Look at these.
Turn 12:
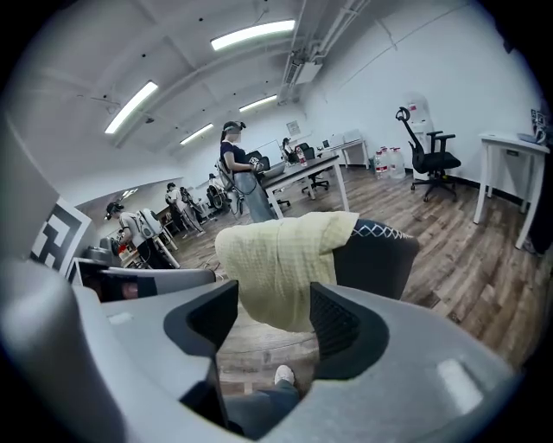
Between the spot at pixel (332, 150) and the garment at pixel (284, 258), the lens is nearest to the garment at pixel (284, 258).
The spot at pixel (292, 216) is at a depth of 2.1 m.
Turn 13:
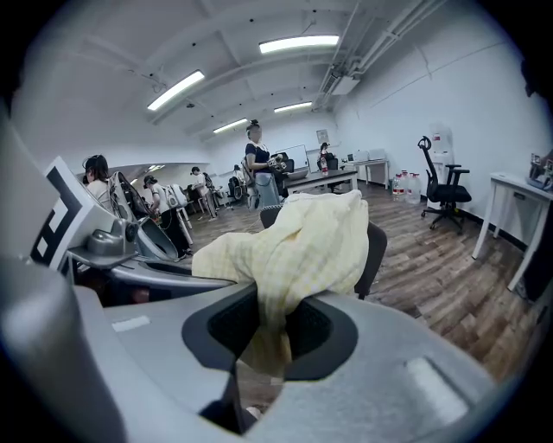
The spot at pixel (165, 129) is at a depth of 2.8 m.
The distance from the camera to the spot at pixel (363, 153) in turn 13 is 2.3 m.
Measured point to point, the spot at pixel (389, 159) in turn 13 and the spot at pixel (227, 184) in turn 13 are 5.5 m apart.
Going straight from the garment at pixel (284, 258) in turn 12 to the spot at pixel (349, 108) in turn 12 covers 3.7 m.
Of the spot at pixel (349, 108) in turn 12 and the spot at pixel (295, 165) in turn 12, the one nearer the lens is the spot at pixel (295, 165) in turn 12.
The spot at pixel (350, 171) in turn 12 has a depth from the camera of 2.9 m.
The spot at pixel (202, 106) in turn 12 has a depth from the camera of 2.8 m.
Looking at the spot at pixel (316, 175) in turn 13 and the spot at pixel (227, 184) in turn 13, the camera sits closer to the spot at pixel (316, 175) in turn 13.
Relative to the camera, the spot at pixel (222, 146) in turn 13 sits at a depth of 4.7 m.
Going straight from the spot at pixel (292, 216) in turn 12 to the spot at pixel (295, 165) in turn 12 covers 0.8 m.
